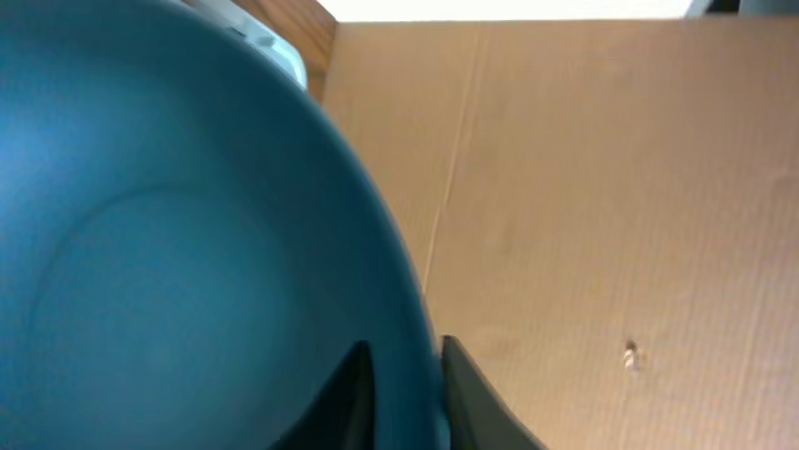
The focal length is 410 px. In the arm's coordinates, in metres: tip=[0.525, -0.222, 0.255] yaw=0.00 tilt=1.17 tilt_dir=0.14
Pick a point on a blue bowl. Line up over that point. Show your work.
Blue bowl: pixel (206, 268)
Where the gripper would land: (141, 298)
Gap right in the image ≈ 0.012 m
Gap up in the image ≈ 0.010 m
Image right, in the arm's axes = (cos(yaw), sin(yaw)) = (cos(0.00), sin(0.00)) = (1.000, 0.000)
Image up, in the arm's axes = (-sin(yaw), cos(yaw)) = (0.000, 1.000)
Move = gap right × image right + gap up × image up = 0.012 × (1.000, 0.000) + 0.010 × (0.000, 1.000) = (0.012, 0.010) m
New position = tip + move = (0.525, -0.222) + (0.012, 0.010) = (0.537, -0.212) m
Length of the move = √(0.012² + 0.010²) = 0.016 m
Already lined up (within 0.02 m)? 0.016 < 0.02, so yes
